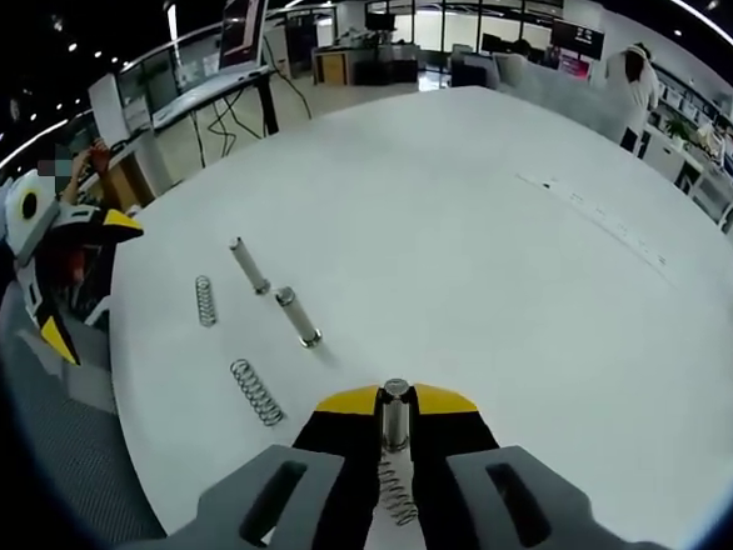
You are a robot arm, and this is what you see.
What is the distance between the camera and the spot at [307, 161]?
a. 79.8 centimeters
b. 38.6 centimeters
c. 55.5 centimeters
b.
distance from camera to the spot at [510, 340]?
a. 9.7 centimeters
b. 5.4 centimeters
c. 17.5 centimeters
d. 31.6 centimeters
c.
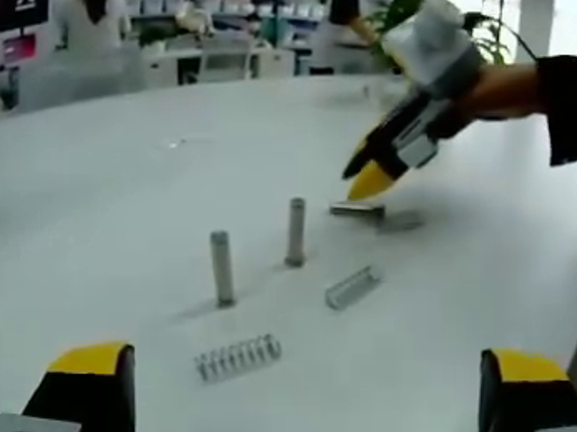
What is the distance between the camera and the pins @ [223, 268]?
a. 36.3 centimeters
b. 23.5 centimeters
b.
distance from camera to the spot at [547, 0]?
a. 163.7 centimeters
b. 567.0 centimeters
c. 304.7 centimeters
c.
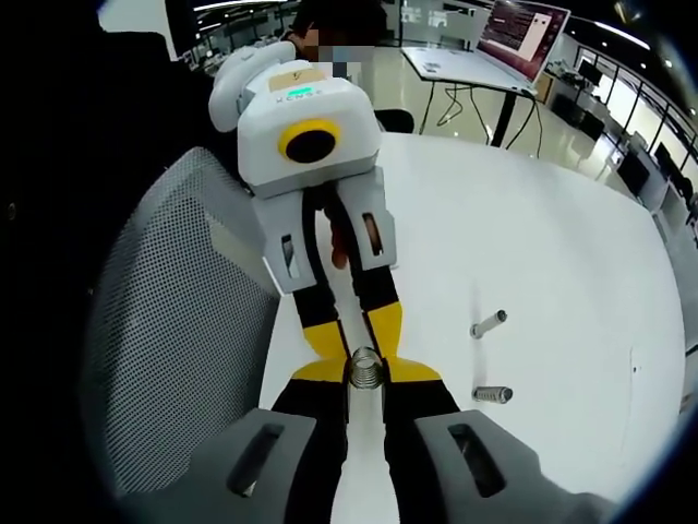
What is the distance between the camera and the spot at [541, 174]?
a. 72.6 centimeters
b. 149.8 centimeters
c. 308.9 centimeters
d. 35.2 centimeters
d.
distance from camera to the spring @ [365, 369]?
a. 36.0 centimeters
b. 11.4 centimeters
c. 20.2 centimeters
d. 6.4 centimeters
b.
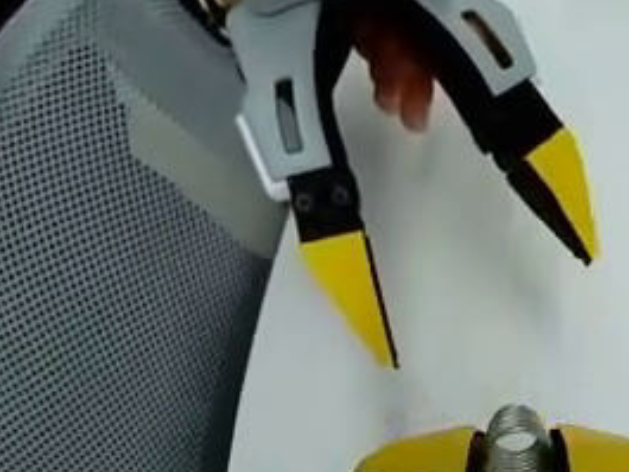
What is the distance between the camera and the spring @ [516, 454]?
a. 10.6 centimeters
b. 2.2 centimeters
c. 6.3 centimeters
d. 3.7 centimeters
a.
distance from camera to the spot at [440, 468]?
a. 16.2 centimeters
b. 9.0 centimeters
b.
